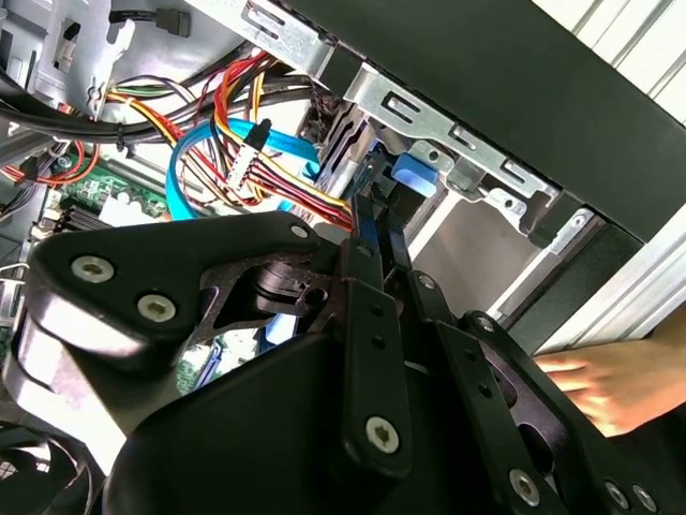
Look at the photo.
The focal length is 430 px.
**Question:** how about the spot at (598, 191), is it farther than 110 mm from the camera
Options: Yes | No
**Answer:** Yes

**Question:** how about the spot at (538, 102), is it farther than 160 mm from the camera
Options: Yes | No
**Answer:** No

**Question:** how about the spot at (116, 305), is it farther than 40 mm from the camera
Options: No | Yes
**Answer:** Yes

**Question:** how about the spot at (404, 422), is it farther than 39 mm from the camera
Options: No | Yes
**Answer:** Yes

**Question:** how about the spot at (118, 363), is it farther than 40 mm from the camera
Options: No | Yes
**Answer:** Yes

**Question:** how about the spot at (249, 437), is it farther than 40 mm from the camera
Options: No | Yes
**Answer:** Yes

